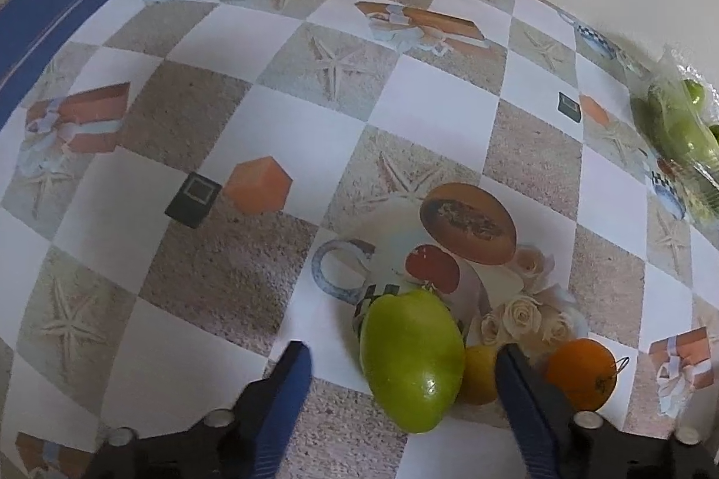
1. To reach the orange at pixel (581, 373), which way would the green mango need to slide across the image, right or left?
right
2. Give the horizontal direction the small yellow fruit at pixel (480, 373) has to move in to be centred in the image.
left
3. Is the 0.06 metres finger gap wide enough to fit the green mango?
yes
